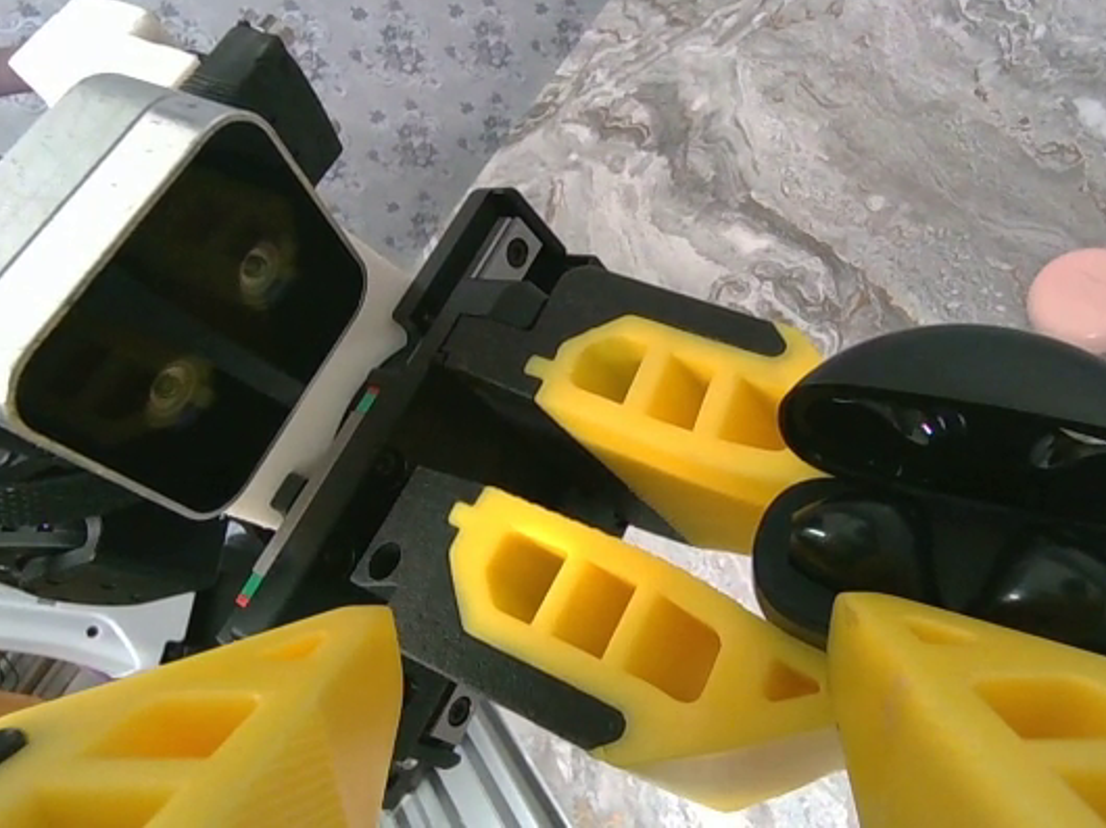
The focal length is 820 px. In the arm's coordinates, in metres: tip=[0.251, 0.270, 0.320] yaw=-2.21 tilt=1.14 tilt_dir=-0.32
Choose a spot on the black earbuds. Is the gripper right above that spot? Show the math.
Black earbuds: at (852, 547)
Where the gripper would land: (678, 659)
Gap right in the picture ≈ 0.025 m
Gap up in the picture ≈ 0.008 m
Picture right, in the arm's axes = (cos(yaw), sin(yaw)) = (cos(-2.21), sin(-2.21)) = (-0.597, -0.803)
Picture up, in the arm's axes = (-sin(yaw), cos(yaw)) = (0.803, -0.597)
Move = gap right * picture right + gap up * picture up = 0.025 * (-0.597, -0.803) + 0.008 * (0.803, -0.597) = (-0.009, -0.025) m
New position = tip + move = (0.251, 0.270) + (-0.009, -0.025) = (0.242, 0.245) m
Length of the move = sqrt((-0.009)^2 + (-0.025)^2) = 0.027 m
Lined up (within 0.02 m)? 0.027 >= 0.02, so no
